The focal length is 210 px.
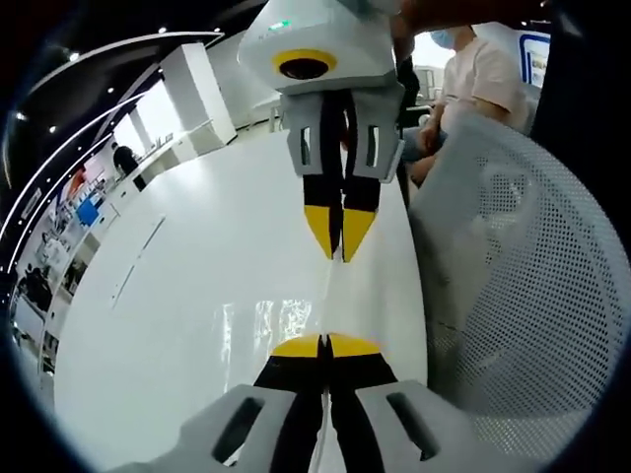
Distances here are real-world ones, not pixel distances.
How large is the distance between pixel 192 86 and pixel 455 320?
5.07 meters

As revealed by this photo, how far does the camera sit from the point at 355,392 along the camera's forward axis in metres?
0.05

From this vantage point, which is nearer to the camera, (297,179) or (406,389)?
(406,389)

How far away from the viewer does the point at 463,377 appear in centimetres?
11.2

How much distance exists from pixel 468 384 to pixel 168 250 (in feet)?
1.67

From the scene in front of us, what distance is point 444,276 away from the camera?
0.18 meters

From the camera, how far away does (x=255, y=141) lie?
684mm

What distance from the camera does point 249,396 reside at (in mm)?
49

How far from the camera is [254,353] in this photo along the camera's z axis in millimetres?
184

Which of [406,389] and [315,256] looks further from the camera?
[315,256]

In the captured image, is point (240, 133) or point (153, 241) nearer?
point (153, 241)

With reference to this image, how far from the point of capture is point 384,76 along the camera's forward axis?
77mm

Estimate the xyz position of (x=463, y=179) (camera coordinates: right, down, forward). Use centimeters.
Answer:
(14.5, -5.8, 17.0)

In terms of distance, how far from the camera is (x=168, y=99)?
3036 millimetres

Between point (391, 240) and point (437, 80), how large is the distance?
4.64m

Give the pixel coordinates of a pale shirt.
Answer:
[481, 74]

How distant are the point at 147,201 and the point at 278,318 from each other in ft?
2.77

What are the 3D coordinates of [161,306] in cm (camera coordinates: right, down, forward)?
(-25.7, 11.3, 24.9)
